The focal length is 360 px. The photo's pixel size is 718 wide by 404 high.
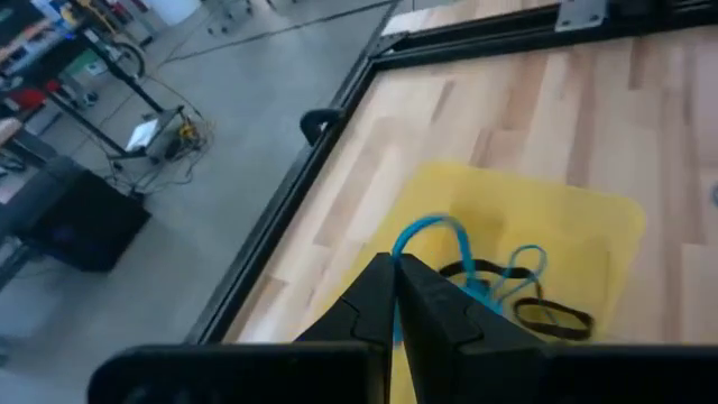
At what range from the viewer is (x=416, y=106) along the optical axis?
0.527 m

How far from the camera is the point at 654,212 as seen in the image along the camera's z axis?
0.987 ft

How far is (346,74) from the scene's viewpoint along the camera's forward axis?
8.041 feet

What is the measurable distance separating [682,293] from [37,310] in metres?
3.259

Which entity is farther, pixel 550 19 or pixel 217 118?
pixel 217 118

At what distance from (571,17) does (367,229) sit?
14.79 inches

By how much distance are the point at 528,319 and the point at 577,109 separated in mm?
252

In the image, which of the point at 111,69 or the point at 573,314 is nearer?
the point at 573,314

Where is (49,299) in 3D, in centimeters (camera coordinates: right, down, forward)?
(-209.1, 62.8, 240.6)

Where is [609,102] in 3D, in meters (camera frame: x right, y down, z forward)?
(0.265, -0.110, 0.386)

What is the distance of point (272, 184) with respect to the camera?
2071 mm

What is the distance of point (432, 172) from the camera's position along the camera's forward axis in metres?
0.391

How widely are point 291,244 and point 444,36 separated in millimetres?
406

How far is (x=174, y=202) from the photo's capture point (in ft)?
7.967

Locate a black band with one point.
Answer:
(550, 314)

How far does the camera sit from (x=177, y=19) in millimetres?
4841

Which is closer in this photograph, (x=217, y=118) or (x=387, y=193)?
(x=387, y=193)

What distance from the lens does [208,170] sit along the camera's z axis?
249.1 cm

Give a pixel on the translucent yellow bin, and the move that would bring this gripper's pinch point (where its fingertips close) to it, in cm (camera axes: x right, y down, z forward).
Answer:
(583,226), offset (17.3, -0.2, 18.8)
